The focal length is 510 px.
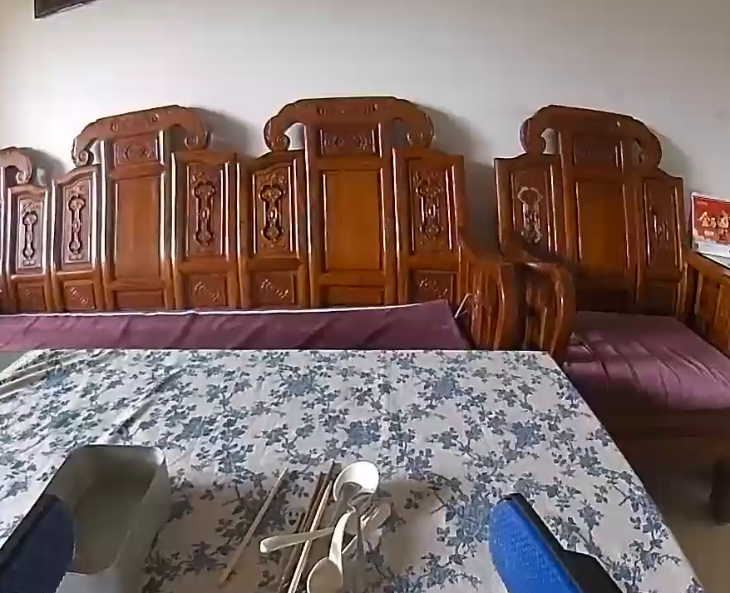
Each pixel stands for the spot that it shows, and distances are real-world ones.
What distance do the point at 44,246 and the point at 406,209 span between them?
1260 millimetres

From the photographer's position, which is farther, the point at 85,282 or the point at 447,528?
the point at 85,282

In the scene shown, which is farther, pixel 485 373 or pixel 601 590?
pixel 485 373

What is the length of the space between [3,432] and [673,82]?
2.104m

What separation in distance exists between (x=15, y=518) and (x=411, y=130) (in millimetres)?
1421

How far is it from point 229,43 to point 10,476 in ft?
4.766

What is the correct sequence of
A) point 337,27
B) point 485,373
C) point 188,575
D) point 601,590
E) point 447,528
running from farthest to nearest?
1. point 337,27
2. point 485,373
3. point 447,528
4. point 188,575
5. point 601,590

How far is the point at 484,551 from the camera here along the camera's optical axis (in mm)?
450

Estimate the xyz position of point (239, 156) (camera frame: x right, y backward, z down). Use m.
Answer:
(-0.381, -1.549, -0.449)

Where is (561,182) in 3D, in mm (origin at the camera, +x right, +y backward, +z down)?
(628, -1517, -368)

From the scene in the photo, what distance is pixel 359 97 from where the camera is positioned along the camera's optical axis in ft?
4.963

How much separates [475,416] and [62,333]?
1245mm

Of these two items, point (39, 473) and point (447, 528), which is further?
point (39, 473)

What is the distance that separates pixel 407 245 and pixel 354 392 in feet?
2.742

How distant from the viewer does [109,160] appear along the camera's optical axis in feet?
5.077

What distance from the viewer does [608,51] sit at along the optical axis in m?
1.460

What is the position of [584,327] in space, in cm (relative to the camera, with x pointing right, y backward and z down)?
(60.7, -131.7, 6.9)

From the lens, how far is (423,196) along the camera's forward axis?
1.538m

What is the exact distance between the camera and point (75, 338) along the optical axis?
1.302 meters

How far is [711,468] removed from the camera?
0.991m

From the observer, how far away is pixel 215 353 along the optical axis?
36.14 inches

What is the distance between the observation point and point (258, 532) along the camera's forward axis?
472 mm

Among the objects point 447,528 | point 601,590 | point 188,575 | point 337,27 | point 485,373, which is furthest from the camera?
point 337,27
